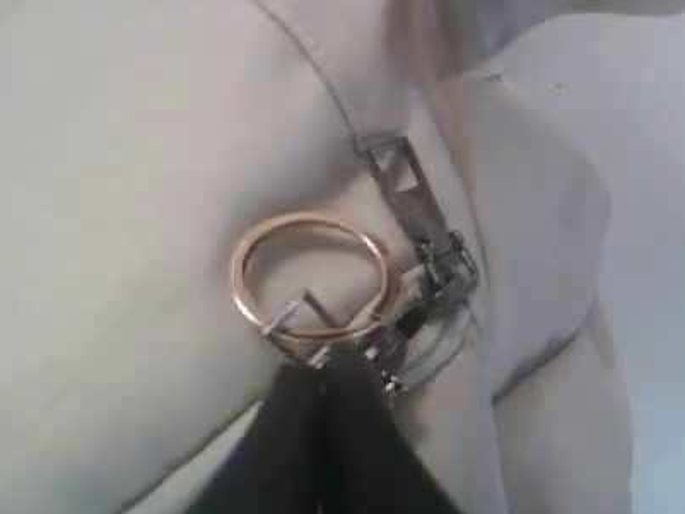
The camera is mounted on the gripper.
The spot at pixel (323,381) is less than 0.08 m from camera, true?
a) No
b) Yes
a
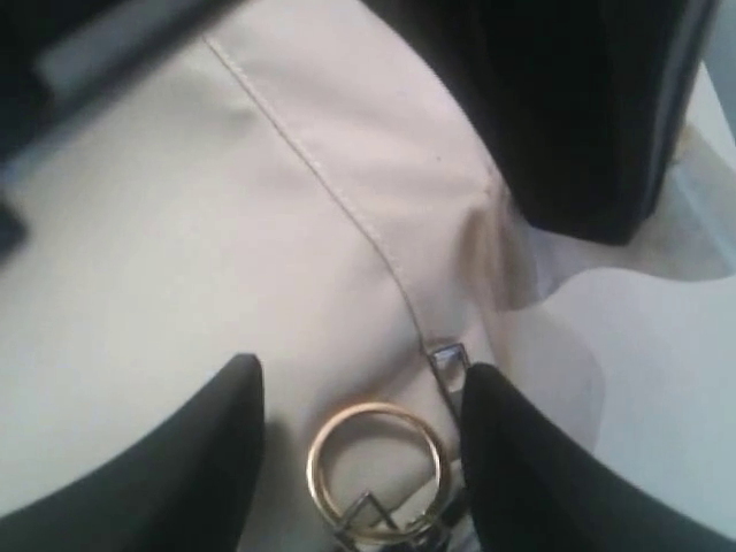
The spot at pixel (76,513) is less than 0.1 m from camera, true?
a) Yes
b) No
a
